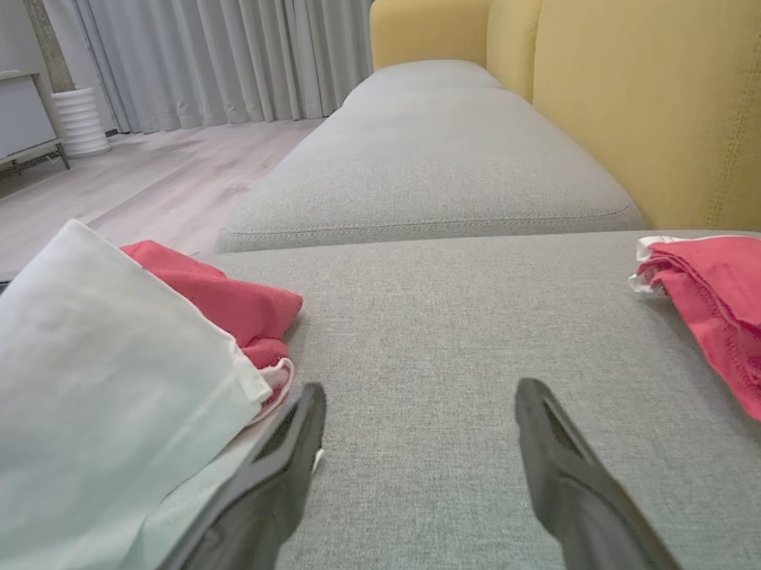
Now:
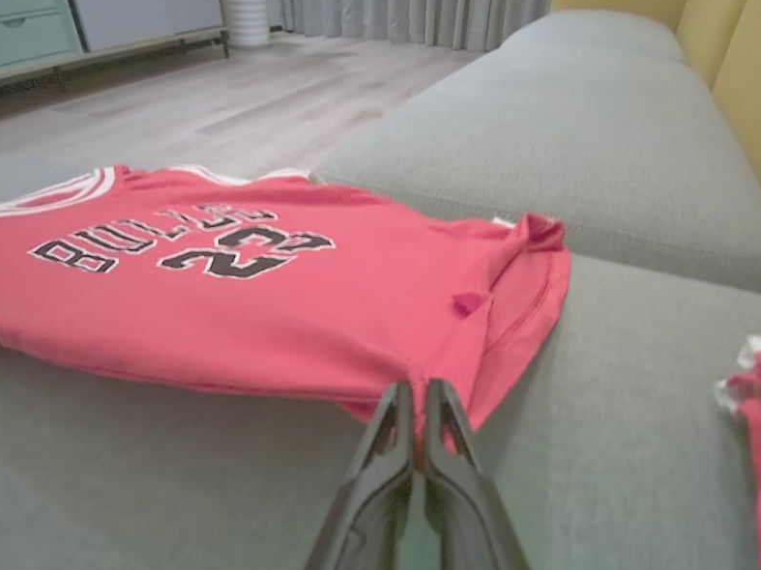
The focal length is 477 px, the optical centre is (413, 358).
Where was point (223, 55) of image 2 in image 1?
[63, 167]
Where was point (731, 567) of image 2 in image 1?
[690, 383]
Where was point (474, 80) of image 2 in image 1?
[336, 132]
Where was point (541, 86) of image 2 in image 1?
[397, 124]
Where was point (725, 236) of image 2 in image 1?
[587, 201]
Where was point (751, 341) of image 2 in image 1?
[642, 241]
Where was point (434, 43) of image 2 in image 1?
[274, 118]
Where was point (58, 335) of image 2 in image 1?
hidden
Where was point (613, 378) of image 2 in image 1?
[554, 298]
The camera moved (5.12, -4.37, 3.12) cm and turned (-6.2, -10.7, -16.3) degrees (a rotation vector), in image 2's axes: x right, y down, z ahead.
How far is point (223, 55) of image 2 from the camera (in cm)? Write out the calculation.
Same point in image 1: (63, 167)
Lens distortion: too large to triangulate
Depth: about 268.6 cm
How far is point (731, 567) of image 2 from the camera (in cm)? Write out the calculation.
Same point in image 1: (690, 383)
Lens distortion: small
With the camera's turn undone = (690, 383) rotated by (6.2, 10.7, 16.3) degrees = (807, 432)
Parallax in y = 432 - 567 = -135 px
Pixels from centre = 432 - 358 = 74 px
Depth = (focal length * move down - pixels from centre * move ahead) / parallax = (477 * (-4.37) - 74 * 3.12) / (-135) = (-2084.49 - 230.88) / (-135) = -2315.37 / (-135) = 17.2 cm
